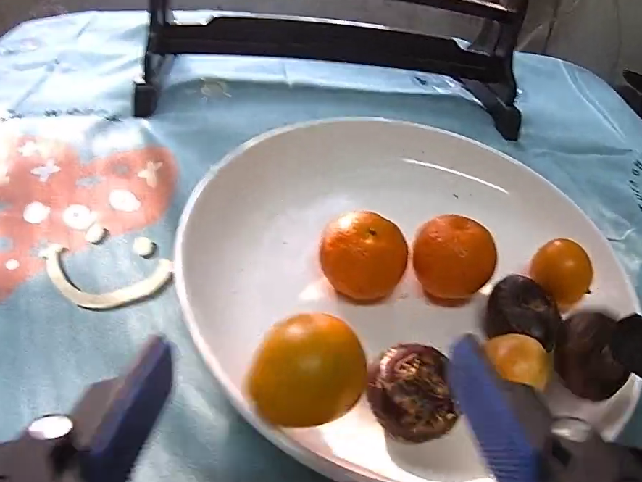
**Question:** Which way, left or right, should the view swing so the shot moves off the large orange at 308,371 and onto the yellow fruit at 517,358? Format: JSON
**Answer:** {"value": "right"}

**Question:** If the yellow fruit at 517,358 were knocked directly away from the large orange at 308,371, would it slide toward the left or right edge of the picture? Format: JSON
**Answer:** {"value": "right"}

